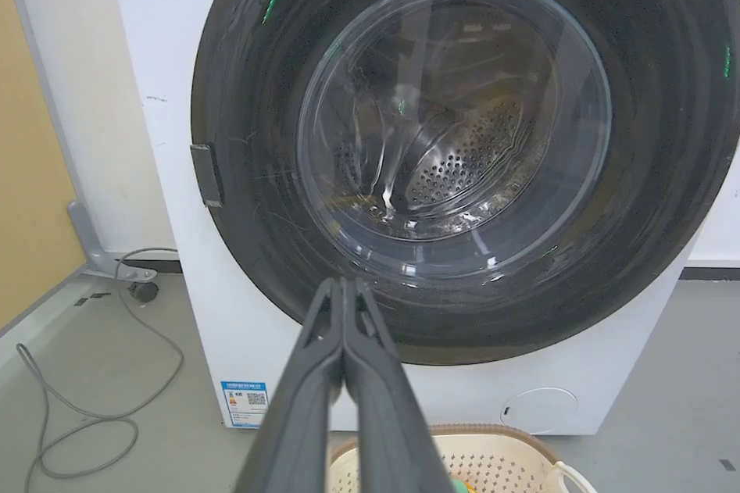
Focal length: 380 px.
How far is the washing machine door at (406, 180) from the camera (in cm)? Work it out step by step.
True size ≈ 49.0 cm
Edges: (198, 180), (723, 180)
Apparent size = 723 − 198 = 525 px
Depth = focal length × true size ÷ apparent size = 380 × 49.0 ÷ 525 = 35.5 cm
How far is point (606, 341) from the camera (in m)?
0.502
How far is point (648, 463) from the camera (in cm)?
59.4
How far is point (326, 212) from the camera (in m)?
0.448
